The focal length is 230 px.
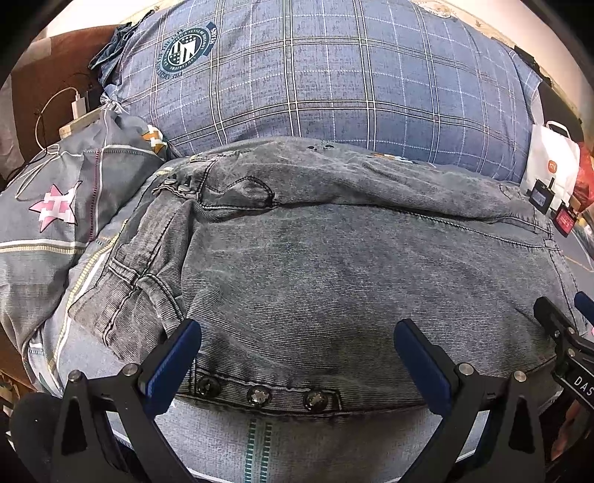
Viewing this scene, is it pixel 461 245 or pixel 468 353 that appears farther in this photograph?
pixel 461 245

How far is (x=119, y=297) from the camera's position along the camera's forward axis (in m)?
0.152

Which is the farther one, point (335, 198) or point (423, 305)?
point (335, 198)

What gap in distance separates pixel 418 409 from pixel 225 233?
22.1cm

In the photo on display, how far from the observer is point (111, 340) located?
5.17 inches

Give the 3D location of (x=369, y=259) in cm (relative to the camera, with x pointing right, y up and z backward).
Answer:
(6.1, -0.4, -18.2)

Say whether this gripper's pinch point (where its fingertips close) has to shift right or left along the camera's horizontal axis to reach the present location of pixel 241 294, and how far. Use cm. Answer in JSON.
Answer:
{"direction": "left", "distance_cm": 4.0}

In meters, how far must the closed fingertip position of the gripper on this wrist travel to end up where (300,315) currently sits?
0.022

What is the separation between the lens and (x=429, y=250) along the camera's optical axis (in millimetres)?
189

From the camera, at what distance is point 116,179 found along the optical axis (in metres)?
0.302

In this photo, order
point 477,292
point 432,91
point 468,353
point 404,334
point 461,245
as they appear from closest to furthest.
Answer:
point 404,334, point 468,353, point 477,292, point 461,245, point 432,91

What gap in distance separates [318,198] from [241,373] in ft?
0.598

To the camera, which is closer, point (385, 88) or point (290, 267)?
point (290, 267)

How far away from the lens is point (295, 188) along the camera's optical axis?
235mm

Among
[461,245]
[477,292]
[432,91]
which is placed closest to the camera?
[477,292]

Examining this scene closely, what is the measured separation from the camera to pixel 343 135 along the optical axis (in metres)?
0.446

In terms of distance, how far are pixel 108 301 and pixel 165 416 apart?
0.110m

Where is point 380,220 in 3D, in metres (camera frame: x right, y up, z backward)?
(0.086, 0.035, -0.221)

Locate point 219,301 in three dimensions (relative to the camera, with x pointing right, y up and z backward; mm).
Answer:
(-54, -33, -154)

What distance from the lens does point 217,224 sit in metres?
0.227

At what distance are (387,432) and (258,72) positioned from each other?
58.3cm

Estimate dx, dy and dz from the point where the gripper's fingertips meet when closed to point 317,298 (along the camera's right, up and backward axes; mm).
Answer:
(16, 4, -29)

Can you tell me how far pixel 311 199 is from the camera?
0.236 meters

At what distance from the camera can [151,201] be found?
250 mm

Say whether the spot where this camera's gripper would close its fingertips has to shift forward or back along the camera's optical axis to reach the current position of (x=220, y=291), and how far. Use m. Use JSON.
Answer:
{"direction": "forward", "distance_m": 0.031}

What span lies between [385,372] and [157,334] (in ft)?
0.512

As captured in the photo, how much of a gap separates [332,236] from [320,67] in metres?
0.413
